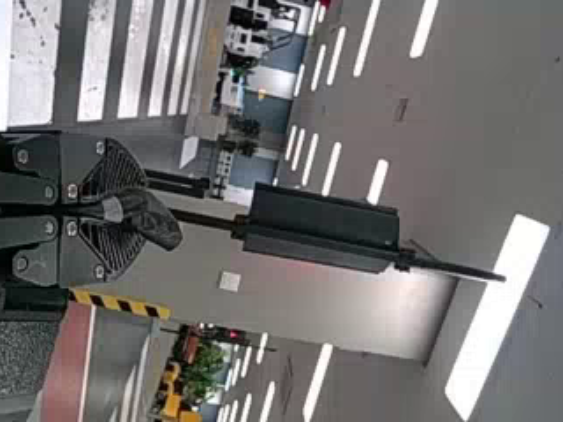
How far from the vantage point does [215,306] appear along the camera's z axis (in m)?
2.437

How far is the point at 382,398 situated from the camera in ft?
10.343

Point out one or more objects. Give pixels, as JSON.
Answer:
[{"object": "package", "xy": [153, 220]}]

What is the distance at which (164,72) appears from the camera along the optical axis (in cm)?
388.8

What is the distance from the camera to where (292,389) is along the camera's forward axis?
5.252 meters

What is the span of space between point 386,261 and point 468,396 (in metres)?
1.128

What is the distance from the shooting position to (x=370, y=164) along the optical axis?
4.636 meters

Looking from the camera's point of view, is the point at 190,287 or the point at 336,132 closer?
the point at 190,287

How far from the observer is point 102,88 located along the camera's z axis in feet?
8.125

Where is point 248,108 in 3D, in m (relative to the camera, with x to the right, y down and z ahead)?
(-0.868, -2.704, 9.956)

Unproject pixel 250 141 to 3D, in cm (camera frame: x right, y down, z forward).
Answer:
(-80.7, -179.0, 978.3)

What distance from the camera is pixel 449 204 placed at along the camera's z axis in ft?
9.302

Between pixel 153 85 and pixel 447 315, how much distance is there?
3.188 meters

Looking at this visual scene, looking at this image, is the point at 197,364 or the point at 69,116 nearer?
the point at 69,116

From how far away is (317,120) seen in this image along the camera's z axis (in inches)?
327.48

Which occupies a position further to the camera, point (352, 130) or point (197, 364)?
point (197, 364)

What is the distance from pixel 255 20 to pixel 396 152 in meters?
4.997

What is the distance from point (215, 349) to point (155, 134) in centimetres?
550.5
